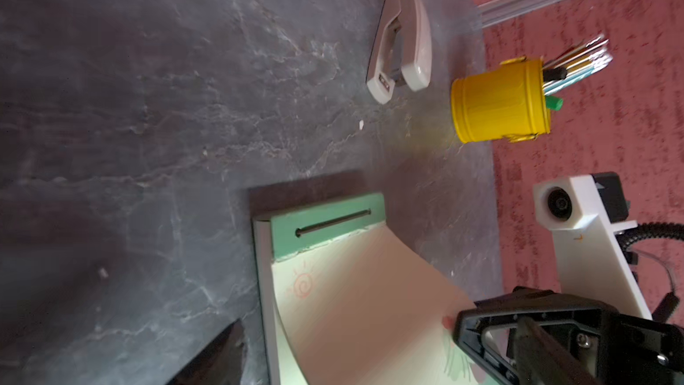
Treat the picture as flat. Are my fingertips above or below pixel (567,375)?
above

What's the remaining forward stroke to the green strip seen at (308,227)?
approx. 6.8 centimeters

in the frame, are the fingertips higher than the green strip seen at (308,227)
no

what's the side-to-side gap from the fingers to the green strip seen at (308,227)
3.9 centimeters to the left

